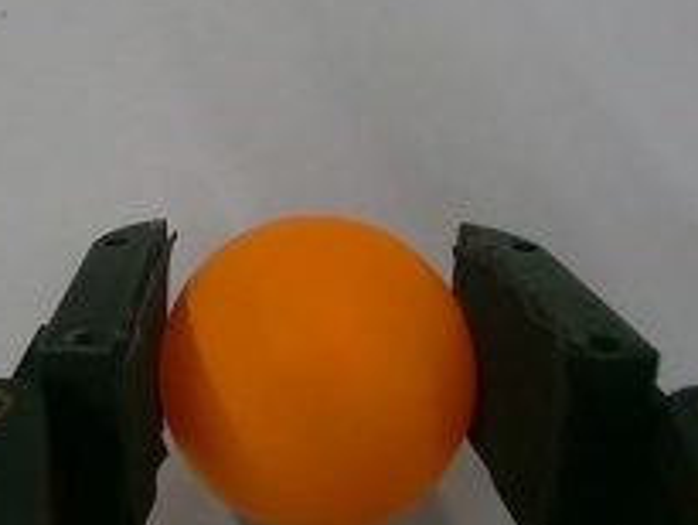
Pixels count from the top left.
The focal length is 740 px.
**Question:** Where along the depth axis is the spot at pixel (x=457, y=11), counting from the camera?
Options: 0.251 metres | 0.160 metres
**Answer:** 0.160 metres

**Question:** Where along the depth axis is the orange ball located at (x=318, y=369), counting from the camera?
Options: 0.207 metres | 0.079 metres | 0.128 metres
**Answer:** 0.079 metres

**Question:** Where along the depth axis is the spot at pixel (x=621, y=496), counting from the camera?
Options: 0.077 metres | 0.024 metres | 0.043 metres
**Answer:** 0.077 metres

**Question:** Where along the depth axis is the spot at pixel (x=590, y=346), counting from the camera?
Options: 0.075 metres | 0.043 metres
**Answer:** 0.075 metres

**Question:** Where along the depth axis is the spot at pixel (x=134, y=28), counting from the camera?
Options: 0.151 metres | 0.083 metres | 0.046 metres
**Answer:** 0.151 metres

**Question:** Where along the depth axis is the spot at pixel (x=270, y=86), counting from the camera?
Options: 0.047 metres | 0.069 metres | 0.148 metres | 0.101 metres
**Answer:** 0.148 metres

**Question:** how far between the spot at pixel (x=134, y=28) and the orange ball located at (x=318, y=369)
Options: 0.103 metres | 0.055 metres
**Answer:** 0.103 metres

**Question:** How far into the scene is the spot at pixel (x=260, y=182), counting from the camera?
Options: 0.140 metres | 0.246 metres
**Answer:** 0.140 metres

